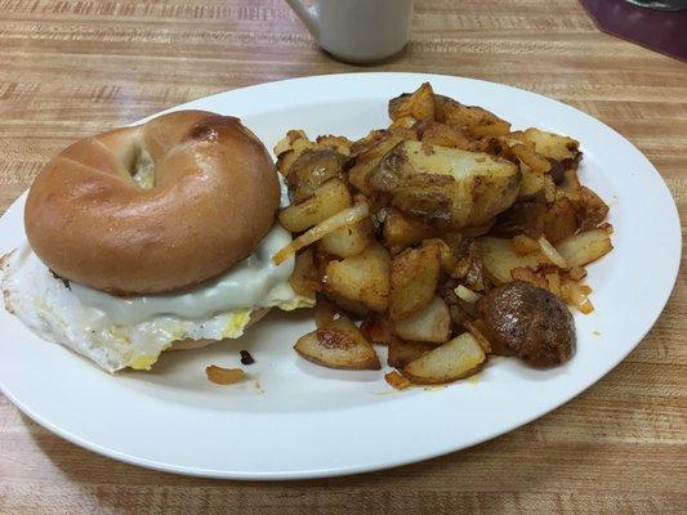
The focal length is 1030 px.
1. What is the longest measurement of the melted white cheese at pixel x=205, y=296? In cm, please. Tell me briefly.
I'd guess 8.4 centimeters.
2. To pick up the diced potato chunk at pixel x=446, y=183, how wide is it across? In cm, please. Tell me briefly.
Just about 3.0 centimeters.
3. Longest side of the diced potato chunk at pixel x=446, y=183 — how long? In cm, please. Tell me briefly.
I make the diced potato chunk at pixel x=446, y=183 about 6.0 centimeters.
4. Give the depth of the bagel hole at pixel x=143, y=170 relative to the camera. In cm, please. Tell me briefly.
Approximately 44.8 centimeters.
